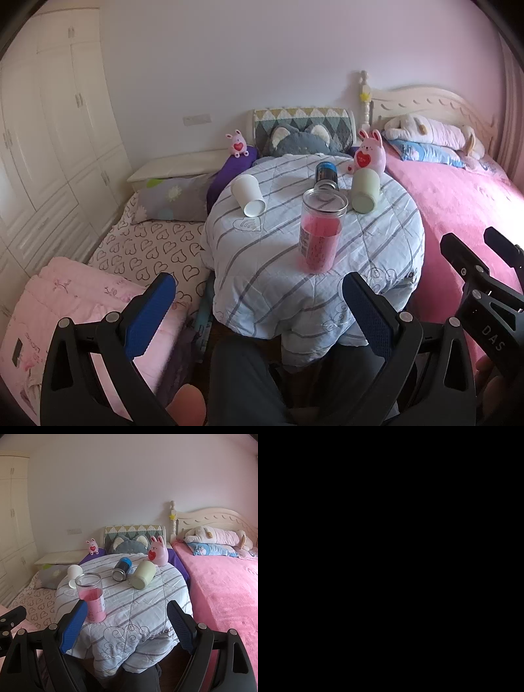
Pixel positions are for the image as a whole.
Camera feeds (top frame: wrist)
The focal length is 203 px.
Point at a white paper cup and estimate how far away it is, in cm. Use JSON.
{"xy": [248, 194], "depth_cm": 45.7}
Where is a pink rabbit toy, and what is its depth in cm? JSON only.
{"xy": [369, 157], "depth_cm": 53.1}
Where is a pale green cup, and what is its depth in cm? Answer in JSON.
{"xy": [364, 191], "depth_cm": 40.6}
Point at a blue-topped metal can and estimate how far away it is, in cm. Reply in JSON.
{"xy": [326, 175], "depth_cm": 47.7}
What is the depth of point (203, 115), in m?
1.454
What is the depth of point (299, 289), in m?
0.326
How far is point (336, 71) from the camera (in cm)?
106.9
